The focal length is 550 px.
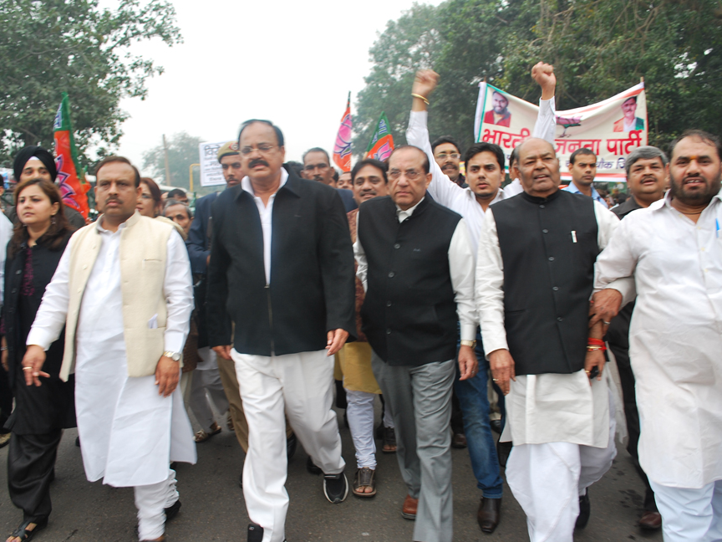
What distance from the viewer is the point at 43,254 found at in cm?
336

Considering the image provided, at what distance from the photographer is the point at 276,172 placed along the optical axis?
3078 mm

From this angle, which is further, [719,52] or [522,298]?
[719,52]

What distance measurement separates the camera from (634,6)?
436 inches

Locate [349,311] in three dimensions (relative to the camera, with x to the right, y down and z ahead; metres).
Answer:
(-0.06, 0.22, 3.03)

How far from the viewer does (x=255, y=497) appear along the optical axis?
113 inches

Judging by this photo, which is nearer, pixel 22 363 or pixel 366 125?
pixel 22 363

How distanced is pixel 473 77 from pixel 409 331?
2642cm

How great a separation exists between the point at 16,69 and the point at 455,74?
62.6 feet

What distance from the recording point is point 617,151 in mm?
7346

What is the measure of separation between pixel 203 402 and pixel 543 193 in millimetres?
3114

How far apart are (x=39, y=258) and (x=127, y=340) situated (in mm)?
904

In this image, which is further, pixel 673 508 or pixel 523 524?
pixel 523 524

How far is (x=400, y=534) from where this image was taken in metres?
3.05

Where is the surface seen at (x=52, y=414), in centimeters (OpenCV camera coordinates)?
(-178, 83, 317)

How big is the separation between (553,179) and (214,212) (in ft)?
6.20

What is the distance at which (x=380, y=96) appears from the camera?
4817 centimetres

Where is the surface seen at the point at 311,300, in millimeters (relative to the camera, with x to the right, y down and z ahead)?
(-277, 165, 3053)

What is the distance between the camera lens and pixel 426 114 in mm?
3777

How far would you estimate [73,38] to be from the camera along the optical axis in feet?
50.4

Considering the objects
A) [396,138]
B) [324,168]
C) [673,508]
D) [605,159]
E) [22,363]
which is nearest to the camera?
[673,508]

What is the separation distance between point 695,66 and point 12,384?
1960 centimetres

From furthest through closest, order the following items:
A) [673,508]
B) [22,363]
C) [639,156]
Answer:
[639,156], [22,363], [673,508]
